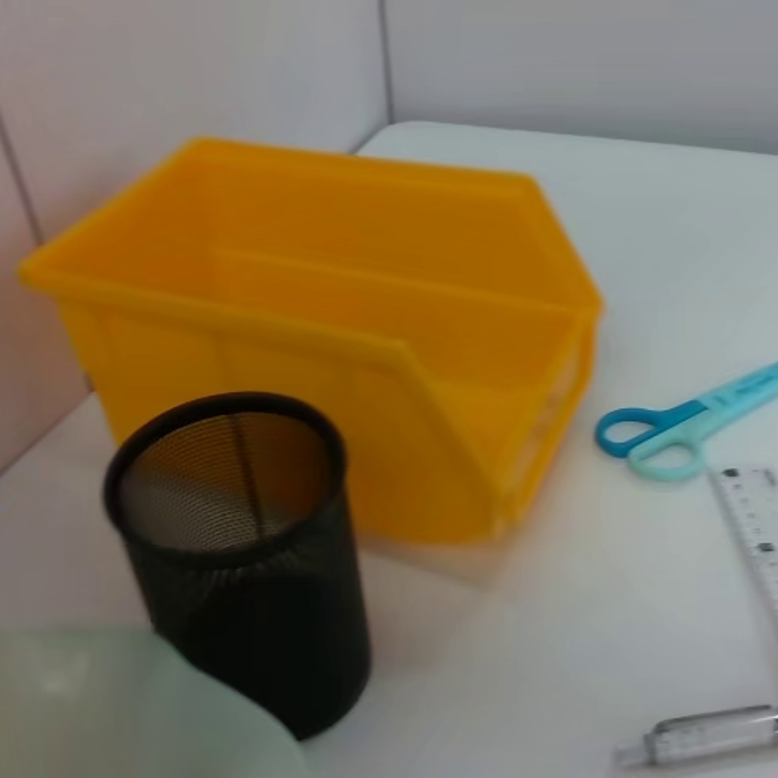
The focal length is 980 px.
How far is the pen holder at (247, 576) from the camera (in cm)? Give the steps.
True size ≈ 7.5 cm
Edges: (139, 583), (357, 554)
Apparent size = sqrt((357 - 139)^2 + (583 - 554)^2) = 220 px
Distance = focal length * true size / apparent size = 980 * 7.5 / 220 = 33.4 cm
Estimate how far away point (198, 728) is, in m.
0.316
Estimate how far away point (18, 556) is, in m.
0.450
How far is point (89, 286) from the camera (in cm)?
39.7
